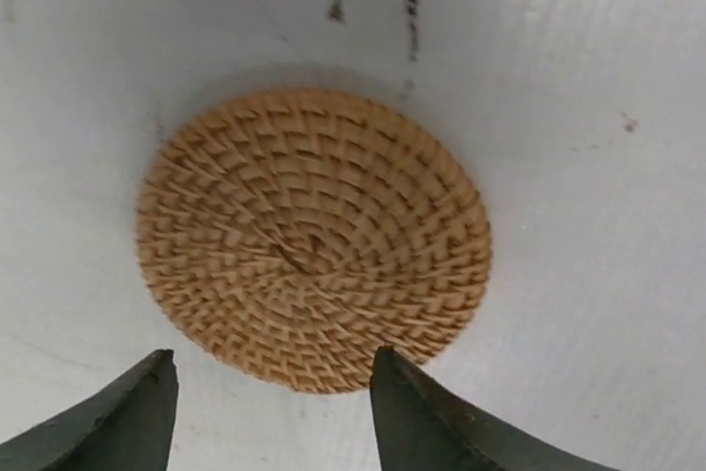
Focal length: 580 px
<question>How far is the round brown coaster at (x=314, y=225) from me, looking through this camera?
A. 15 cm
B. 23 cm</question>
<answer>A. 15 cm</answer>
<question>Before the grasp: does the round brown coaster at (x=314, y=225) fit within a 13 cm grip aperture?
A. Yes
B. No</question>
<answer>A. Yes</answer>
